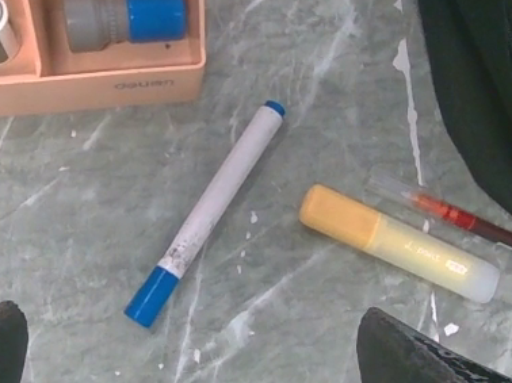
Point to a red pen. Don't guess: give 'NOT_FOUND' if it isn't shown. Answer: (486,229)
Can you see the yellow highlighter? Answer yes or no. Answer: yes
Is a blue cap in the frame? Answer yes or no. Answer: yes
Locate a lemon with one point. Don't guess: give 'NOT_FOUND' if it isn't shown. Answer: NOT_FOUND
